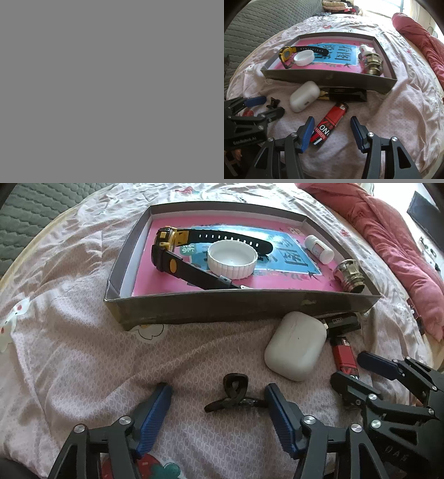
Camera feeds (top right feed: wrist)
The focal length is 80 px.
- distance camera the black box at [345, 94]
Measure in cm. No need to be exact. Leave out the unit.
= 13
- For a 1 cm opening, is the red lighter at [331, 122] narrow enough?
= no
